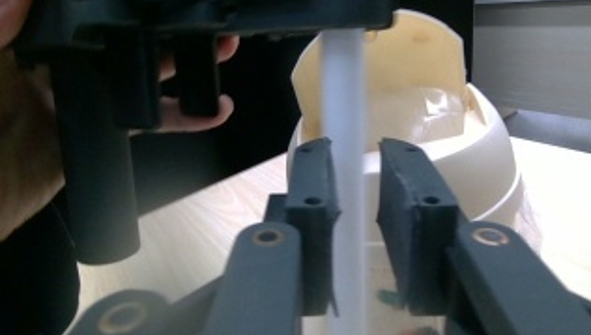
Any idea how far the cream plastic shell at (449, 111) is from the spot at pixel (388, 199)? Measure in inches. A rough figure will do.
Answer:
about 6 inches
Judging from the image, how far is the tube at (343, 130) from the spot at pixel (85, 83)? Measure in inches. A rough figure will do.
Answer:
about 5 inches
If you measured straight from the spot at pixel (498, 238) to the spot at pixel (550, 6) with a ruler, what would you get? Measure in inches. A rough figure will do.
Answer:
about 65 inches
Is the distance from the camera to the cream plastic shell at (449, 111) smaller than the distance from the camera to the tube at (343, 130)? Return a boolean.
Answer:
false
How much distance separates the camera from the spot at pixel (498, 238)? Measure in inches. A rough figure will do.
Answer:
about 3 inches
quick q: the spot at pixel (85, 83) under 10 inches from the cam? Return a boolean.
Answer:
true
